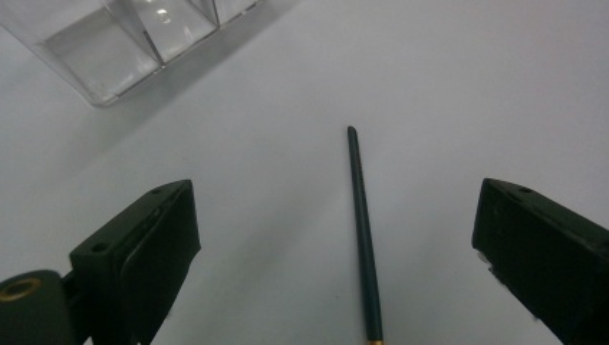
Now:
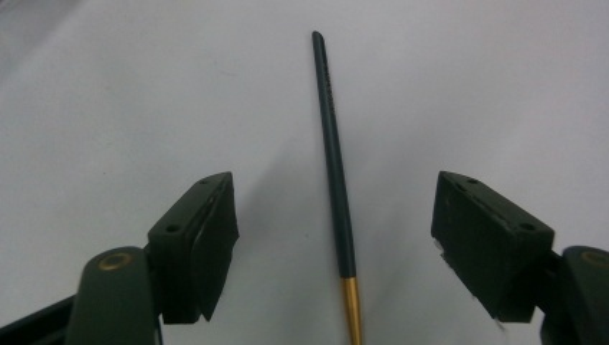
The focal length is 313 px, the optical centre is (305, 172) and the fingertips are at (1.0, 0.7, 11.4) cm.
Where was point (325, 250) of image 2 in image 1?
[353, 311]
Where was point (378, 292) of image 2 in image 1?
out of view
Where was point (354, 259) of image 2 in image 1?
[380, 318]
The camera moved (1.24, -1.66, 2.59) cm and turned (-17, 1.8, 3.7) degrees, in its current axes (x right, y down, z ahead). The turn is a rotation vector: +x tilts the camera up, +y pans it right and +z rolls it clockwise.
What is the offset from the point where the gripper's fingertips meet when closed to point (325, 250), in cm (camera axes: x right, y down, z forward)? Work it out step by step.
Match in image 1: (353, 311)
Lens distortion: small
With the camera's turn undone = (353, 311) rotated by (17, -1.8, -3.7) degrees = (345, 207)
Shift in y = 207 − 250 = -43 px
Pixels from centre = 207 − 172 = 35 px
Depth = (focal length × move down − pixels from centre × move ahead) ÷ shift = (313 × (-1.66) − 35 × 2.59) ÷ (-43) = (-519.58 − 90.65) ÷ (-43) = -610.23 ÷ (-43) = 14.2 cm
Right of the camera = (x − centre x) × depth ÷ focal length = (325 − 305) × 14.2 ÷ 313 = 0.9 cm
Down from the camera = (y − centre y) × depth ÷ focal length = (250 − 172) × 14.2 ÷ 313 = 3.5 cm
From the fingertips = (right, down, depth) − fingertips = (0.9, 3.5, 14.2) − (1.0, 0.7, 11.4) = (-0.1, 2.8, 2.8) cm
Between the fingers? no
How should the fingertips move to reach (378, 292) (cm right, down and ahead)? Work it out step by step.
Match in image 1: out of view, so can't triangulate
Depth by eye ≈ 14.6 cm
Right of the camera = (x − centre x) × depth ÷ focal length = (378 − 305) × 14.6 ÷ 313 = 3.4 cm
Down from the camera = (y − centre y) × depth ÷ focal length = (292 − 172) × 14.6 ÷ 313 = 5.6 cm
From the fingertips = (right, down, depth) − fingertips = (3.4, 5.6, 14.6) − (1.0, 0.7, 11.4) = (2.4, 4.9, 3.2) cm
Between the fingers? no
